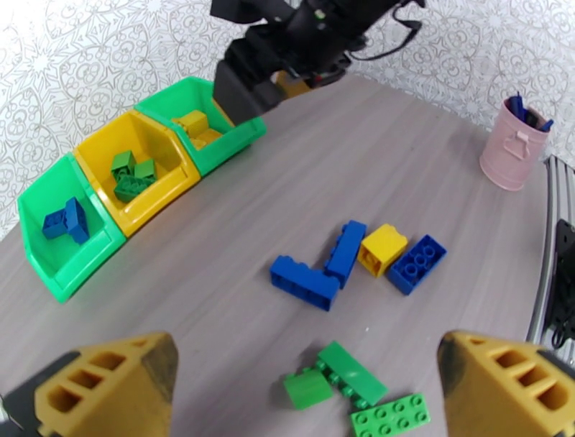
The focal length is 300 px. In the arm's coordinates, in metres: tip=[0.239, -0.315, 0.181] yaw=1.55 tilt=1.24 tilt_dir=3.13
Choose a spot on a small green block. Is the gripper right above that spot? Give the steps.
Small green block: pixel (308, 389)
Going straight down, the gripper lands at: (302, 400)
Error right in the picture ≈ 0.005 m
Error up in the picture ≈ 0.010 m
Picture right, in the arm's axes = (cos(yaw), sin(yaw)) = (cos(1.55), sin(1.55)) = (0.021, 1.000)
Picture up, in the arm's axes = (-sin(yaw), cos(yaw)) = (-1.000, 0.021)
Move = error right × picture right + error up × picture up = 0.005 × (0.021, 1.000) + 0.010 × (-1.000, 0.021) = (-0.010, 0.005) m
Target = tip + move = (0.239, -0.315) + (-0.010, 0.005) = (0.229, -0.310) m
Length of the move = √((-0.010)² + 0.005²) = 0.011 m
Lined up (within 0.02 m)? 0.011 < 0.02, so yes
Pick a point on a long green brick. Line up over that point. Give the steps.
Long green brick: pixel (338, 366)
Going straight down, the gripper lands at: (302, 400)
Error right in the picture ≈ 0.028 m
Error up in the picture ≈ 0.029 m
Picture right, in the arm's axes = (cos(yaw), sin(yaw)) = (cos(1.55), sin(1.55)) = (0.021, 1.000)
Picture up, in the arm's axes = (-sin(yaw), cos(yaw)) = (-1.000, 0.021)
Move = error right × picture right + error up × picture up = 0.028 × (0.021, 1.000) + 0.029 × (-1.000, 0.021) = (-0.028, 0.029) m
Target = tip + move = (0.239, -0.315) + (-0.028, 0.029) = (0.211, -0.286) m
Length of the move = √((-0.028)² + 0.029²) = 0.040 m
Lined up before moving (within 0.02 m)? 0.040 ≥ 0.02, so no
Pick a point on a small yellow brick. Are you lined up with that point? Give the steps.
Small yellow brick: pixel (384, 244)
Going straight down, the gripper lands at: (302, 400)
Error right in the picture ≈ 0.081 m
Error up in the picture ≈ 0.145 m
Picture right, in the arm's axes = (cos(yaw), sin(yaw)) = (cos(1.55), sin(1.55)) = (0.021, 1.000)
Picture up, in the arm's axes = (-sin(yaw), cos(yaw)) = (-1.000, 0.021)
Move = error right × picture right + error up × picture up = 0.081 × (0.021, 1.000) + 0.145 × (-1.000, 0.021) = (-0.143, 0.084) m
Target = tip + move = (0.239, -0.315) + (-0.143, 0.084) = (0.096, -0.231) m
Length of the move = √((-0.143)² + 0.084²) = 0.166 m
Lined up (within 0.02 m)? 0.166 ≥ 0.02, so no
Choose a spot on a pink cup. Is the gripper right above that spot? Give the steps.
Pink cup: pixel (514, 147)
Going straight down, the gripper lands at: (302, 400)
Error right in the picture ≈ 0.299 m
Error up in the picture ≈ 0.264 m
Picture right, in the arm's axes = (cos(yaw), sin(yaw)) = (cos(1.55), sin(1.55)) = (0.021, 1.000)
Picture up, in the arm's axes = (-sin(yaw), cos(yaw)) = (-1.000, 0.021)
Move = error right × picture right + error up × picture up = 0.299 × (0.021, 1.000) + 0.264 × (-1.000, 0.021) = (-0.258, 0.305) m
Target = tip + move = (0.239, -0.315) + (-0.258, 0.305) = (-0.019, -0.010) m
Length of the move = √((-0.258)² + 0.305²) = 0.399 m
Lined up (within 0.02 m)? 0.399 ≥ 0.02, so no
